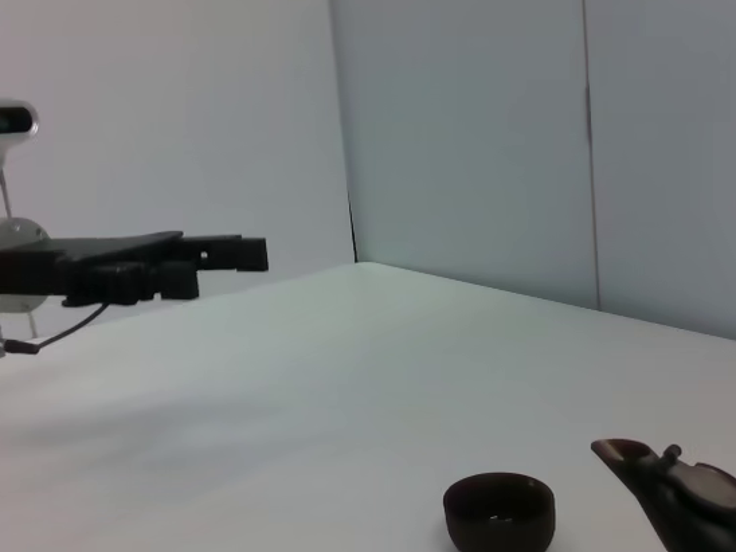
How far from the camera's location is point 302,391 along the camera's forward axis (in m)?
0.62

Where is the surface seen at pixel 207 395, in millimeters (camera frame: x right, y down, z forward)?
(-124, 93, 631)

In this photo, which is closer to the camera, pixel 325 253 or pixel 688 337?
pixel 688 337

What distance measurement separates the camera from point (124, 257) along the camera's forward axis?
17.79 inches

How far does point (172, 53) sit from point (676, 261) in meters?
0.56

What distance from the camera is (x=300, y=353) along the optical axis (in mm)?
712

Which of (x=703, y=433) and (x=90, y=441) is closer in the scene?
(x=703, y=433)

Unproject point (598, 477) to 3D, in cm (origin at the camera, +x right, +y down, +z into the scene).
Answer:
(12.6, 11.1, 45.0)

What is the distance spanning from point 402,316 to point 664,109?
0.987 feet

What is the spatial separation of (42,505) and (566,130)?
0.53 meters

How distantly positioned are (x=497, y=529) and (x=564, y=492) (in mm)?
93

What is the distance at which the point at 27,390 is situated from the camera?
2.252 feet

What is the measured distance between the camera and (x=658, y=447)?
0.48 meters

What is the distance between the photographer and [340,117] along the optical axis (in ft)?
3.33

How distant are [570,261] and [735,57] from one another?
0.24m

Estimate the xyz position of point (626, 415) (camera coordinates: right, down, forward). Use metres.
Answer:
(0.166, 0.090, 0.526)

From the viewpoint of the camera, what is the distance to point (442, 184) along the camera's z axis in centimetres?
89.4

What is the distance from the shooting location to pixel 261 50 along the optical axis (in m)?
0.94

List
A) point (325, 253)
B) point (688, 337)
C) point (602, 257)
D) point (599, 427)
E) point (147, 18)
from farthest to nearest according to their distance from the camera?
point (325, 253) > point (147, 18) > point (602, 257) > point (688, 337) > point (599, 427)

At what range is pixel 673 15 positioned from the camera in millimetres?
631

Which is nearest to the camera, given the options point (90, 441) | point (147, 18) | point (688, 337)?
point (90, 441)

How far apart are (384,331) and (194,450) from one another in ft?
0.87

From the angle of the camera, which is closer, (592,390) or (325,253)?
(592,390)
